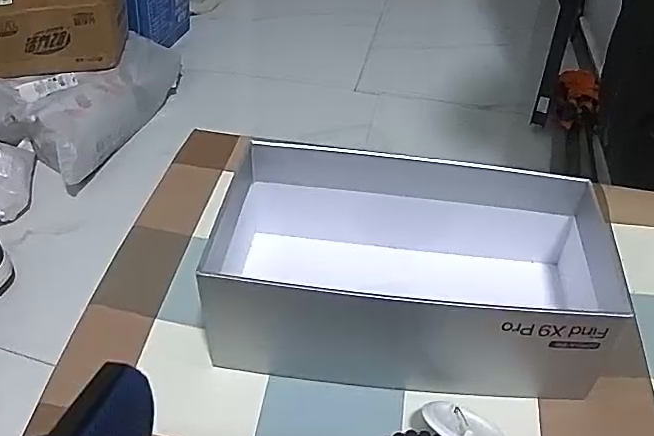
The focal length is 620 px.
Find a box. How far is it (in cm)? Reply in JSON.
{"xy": [415, 330], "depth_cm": 25.1}
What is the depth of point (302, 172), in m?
0.32
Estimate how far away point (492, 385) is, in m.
0.27
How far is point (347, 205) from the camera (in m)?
0.33
